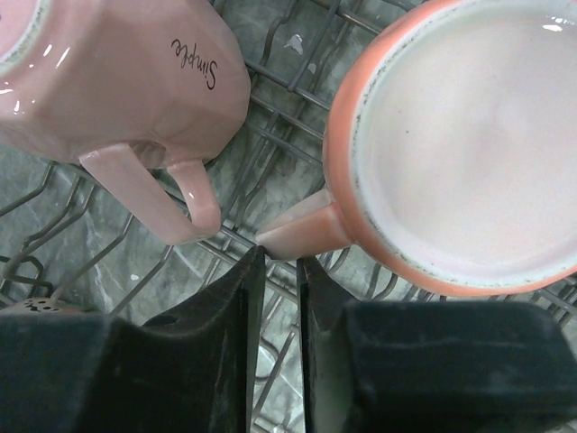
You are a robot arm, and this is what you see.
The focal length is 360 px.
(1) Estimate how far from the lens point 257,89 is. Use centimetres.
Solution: Looks like 19.0 cm.
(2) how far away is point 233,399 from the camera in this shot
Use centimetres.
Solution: I'd say 6.7 cm.
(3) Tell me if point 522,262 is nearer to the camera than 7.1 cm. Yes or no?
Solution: no
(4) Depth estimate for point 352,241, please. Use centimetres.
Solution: Point 352,241 sits about 10.6 cm away.
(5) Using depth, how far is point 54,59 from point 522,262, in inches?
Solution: approx 4.8 in
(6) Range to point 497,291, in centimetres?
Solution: The depth is 9.2 cm.
